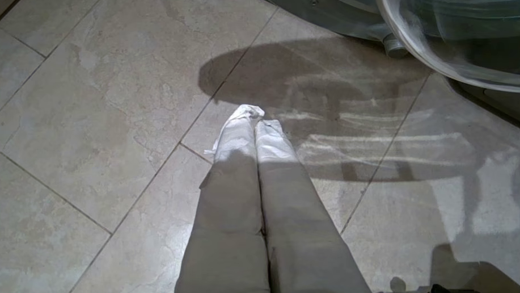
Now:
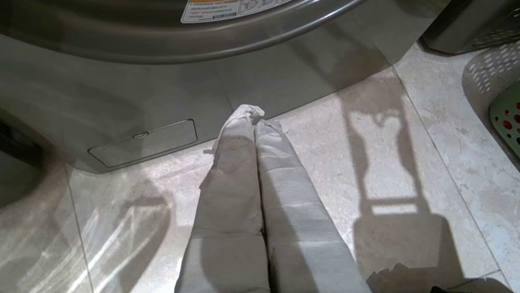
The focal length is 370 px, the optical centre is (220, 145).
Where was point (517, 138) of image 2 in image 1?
out of view
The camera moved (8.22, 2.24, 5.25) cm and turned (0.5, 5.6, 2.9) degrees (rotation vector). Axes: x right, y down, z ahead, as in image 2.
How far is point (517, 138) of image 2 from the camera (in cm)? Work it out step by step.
In image 1: out of view, so can't triangulate
Depth ≈ 64.8 cm
